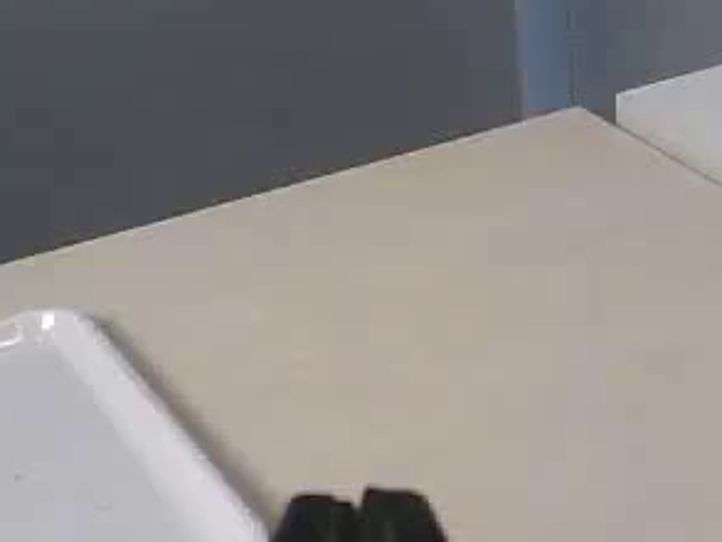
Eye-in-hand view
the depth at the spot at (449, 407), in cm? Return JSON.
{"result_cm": 49.0}
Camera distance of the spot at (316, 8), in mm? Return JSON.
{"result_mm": 932}
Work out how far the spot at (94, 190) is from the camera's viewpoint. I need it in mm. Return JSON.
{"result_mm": 900}
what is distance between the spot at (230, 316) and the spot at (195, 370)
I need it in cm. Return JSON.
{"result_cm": 4.6}
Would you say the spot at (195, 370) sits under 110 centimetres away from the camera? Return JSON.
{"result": true}
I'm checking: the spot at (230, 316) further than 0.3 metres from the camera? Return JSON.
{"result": true}
